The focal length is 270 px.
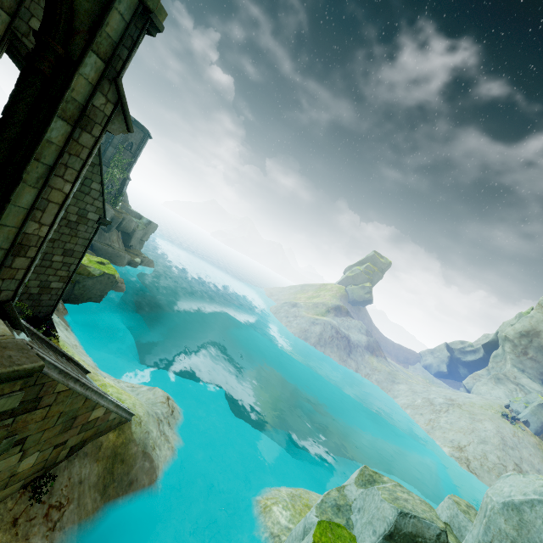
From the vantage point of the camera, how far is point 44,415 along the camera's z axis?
6.11 meters

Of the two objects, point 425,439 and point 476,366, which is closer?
point 425,439

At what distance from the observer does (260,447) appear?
48.3ft

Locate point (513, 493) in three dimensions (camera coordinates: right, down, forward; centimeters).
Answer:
(398, 365, 446)

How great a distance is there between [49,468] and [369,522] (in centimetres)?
867

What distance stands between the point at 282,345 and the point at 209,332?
39.4 ft

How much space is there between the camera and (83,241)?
11.5 meters

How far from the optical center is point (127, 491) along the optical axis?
8.66 metres

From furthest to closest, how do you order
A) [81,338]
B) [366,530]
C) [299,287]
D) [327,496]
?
[299,287]
[81,338]
[327,496]
[366,530]

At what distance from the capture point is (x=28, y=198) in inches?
224

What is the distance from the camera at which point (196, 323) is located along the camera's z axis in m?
47.3

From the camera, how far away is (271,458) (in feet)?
47.3

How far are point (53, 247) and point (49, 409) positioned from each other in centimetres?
692

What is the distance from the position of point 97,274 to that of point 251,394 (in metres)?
23.9

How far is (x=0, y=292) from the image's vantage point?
20.2ft

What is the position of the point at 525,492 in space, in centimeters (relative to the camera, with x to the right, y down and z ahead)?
(409, 356, 437)

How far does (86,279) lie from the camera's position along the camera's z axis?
55.2 feet

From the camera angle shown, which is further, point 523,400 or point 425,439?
point 523,400

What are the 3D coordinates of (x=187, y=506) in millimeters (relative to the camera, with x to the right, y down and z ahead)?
(-3080, 8560, 9906)

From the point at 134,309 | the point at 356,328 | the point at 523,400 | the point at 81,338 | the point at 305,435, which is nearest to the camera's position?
the point at 81,338

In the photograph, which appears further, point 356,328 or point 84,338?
point 356,328

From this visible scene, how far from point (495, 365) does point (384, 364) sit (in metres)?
18.1

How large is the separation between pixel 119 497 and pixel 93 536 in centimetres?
99
